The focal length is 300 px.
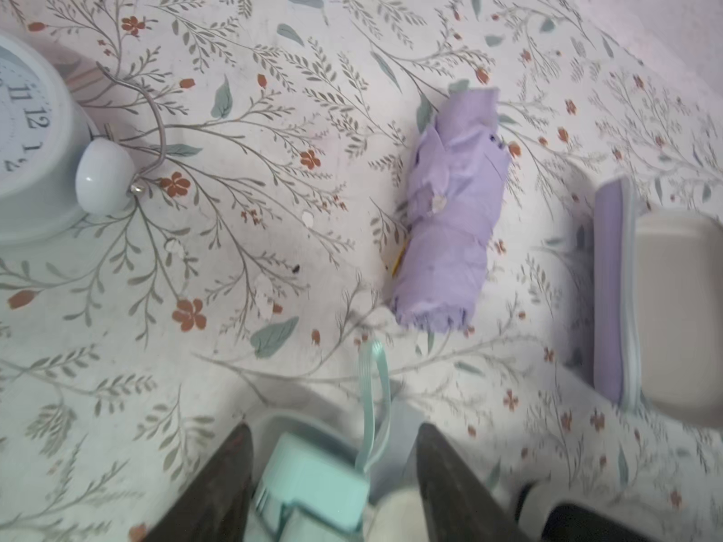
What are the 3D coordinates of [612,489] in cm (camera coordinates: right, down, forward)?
(19.4, 15.9, 25.1)

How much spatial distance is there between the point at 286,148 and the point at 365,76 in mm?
92

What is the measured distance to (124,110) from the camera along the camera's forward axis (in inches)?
6.73

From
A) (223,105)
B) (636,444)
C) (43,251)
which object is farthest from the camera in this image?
(636,444)

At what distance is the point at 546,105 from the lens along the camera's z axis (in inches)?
12.22

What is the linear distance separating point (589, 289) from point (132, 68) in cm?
38.4

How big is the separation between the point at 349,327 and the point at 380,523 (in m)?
0.106

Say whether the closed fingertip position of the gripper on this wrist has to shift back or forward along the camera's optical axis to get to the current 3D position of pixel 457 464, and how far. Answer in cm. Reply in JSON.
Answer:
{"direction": "back", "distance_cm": 2.0}

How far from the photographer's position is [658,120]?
0.378 metres

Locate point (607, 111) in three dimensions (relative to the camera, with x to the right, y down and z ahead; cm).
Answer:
(26.5, -16.2, 34.5)

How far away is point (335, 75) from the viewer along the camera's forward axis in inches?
9.00

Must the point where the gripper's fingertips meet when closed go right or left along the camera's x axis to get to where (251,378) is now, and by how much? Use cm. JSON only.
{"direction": "left", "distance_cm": 5.7}

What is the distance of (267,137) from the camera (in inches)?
7.88

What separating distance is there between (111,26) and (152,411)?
0.713 ft

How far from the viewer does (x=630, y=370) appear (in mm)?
214

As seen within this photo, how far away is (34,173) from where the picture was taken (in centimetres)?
12.0

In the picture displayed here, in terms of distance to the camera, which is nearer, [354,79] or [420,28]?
[354,79]

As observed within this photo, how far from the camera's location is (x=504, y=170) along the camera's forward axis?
21.8cm

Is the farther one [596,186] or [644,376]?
[596,186]

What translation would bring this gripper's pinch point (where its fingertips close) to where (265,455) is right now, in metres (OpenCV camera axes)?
(-0.046, 0.044, 0.067)

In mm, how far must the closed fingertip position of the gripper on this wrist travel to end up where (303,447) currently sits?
67

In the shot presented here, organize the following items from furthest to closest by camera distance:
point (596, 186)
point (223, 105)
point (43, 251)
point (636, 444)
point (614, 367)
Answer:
1. point (596, 186)
2. point (636, 444)
3. point (614, 367)
4. point (223, 105)
5. point (43, 251)

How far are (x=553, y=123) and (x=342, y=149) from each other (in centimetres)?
22.7

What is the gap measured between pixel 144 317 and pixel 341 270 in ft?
0.378

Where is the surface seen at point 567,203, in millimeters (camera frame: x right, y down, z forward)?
(190, -59, 294)

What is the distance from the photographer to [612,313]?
0.234 meters
